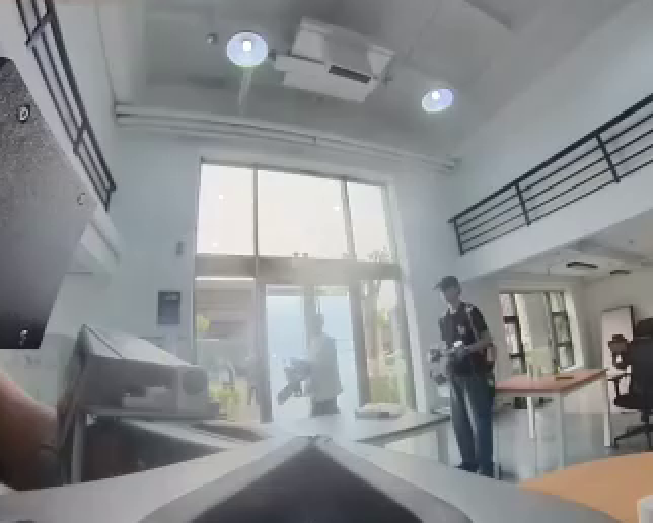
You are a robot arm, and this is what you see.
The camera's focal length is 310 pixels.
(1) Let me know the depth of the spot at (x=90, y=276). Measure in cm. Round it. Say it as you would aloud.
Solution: three hundred ninety-six centimetres
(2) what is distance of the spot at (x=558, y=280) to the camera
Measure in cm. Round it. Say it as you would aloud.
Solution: seven hundred sixty-eight centimetres
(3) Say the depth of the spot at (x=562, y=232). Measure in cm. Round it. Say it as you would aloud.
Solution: four hundred sixty-one centimetres
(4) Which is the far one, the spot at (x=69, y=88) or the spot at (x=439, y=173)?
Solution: the spot at (x=439, y=173)
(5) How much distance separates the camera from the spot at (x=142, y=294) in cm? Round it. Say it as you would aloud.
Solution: four hundred twenty-four centimetres
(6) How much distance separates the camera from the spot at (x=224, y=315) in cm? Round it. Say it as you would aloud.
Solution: four hundred ninety-five centimetres
